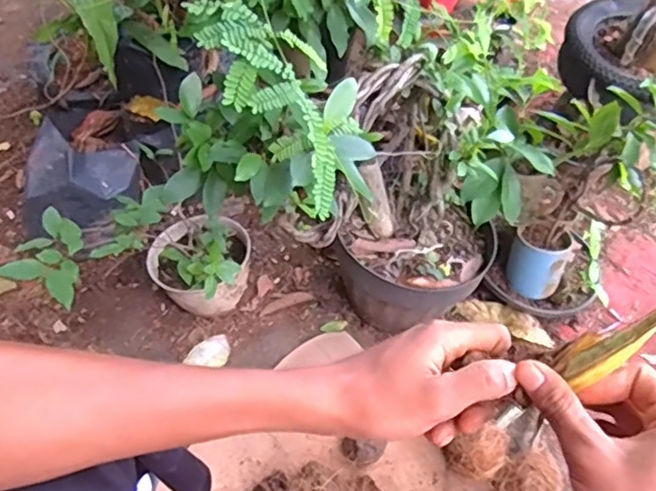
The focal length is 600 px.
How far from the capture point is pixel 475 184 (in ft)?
2.91

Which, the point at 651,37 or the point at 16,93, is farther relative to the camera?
the point at 16,93

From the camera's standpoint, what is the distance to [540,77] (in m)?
0.84

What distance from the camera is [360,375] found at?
34.0 cm

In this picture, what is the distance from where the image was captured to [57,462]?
0.973 ft

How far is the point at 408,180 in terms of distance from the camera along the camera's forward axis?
0.88 meters

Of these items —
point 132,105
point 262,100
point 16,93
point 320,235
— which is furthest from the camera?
point 16,93

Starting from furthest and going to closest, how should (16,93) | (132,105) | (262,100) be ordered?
(16,93)
(132,105)
(262,100)

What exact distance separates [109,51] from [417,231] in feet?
1.62

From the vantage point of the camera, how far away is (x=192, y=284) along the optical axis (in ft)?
2.63

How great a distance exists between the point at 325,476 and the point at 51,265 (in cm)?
43.3

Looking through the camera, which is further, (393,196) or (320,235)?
(393,196)

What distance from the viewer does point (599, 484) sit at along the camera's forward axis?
0.30m

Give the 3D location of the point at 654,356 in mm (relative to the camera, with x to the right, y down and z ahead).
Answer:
(518, 177, 947)

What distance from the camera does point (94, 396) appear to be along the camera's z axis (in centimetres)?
30.1

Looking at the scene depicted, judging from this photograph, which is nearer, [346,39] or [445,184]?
[346,39]

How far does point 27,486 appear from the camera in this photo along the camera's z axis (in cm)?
30.5

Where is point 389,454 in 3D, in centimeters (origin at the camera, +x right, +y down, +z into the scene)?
(8.4, 28.5, 81.3)

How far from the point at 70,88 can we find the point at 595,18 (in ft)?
3.12

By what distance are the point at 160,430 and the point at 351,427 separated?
0.339 ft

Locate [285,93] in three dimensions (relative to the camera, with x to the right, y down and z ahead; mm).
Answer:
(-31, -110, 433)

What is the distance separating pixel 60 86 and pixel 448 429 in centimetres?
92.7

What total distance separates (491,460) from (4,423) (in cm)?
64.2
